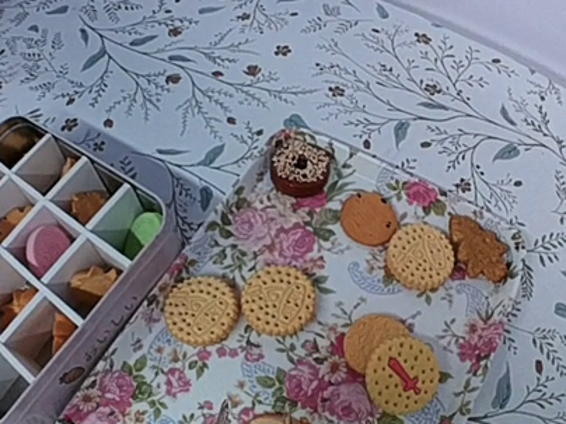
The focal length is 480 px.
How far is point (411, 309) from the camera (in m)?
0.296
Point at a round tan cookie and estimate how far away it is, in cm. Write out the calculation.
Position in the image: (202, 305)
Opposite edges: (164, 312), (238, 312)
Apparent span = 238 - 164 = 74 px
Physical span: about 4.8 cm
Distance from the camera = focal length * physical span / apparent span = 480 * 4.8 / 74 = 31.1 cm
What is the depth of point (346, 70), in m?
0.419
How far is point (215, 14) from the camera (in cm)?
48.1
